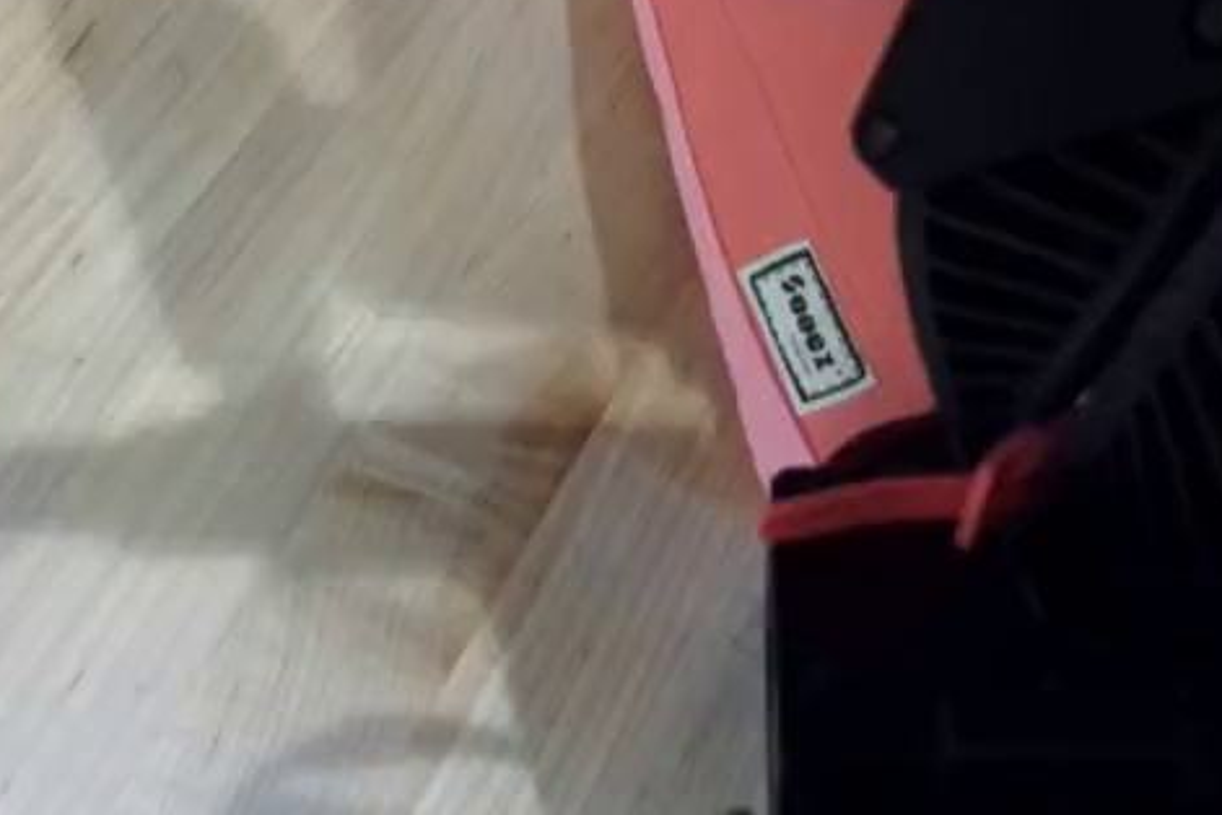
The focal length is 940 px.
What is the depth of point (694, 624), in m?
0.237
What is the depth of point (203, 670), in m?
0.201
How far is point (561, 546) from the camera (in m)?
0.230
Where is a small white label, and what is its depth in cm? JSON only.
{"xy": [813, 349], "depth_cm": 17.8}
